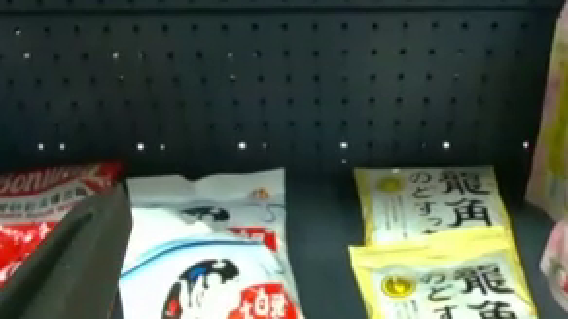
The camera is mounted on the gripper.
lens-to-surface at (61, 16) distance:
0.442 metres.
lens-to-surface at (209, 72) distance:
0.462 metres.
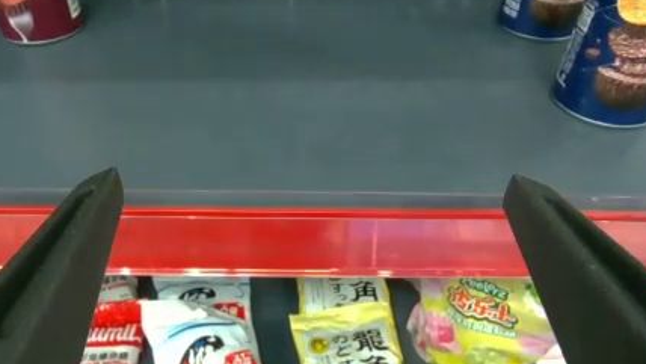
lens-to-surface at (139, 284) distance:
0.556 metres.
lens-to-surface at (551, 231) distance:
0.112 metres.
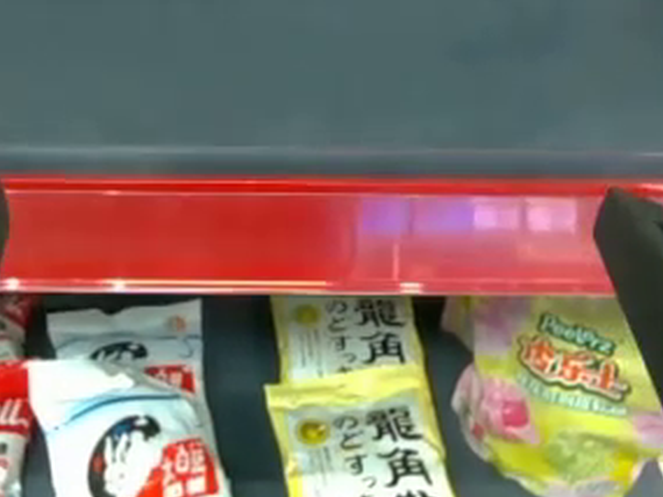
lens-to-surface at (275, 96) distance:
0.243 metres.
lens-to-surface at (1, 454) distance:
0.467 metres.
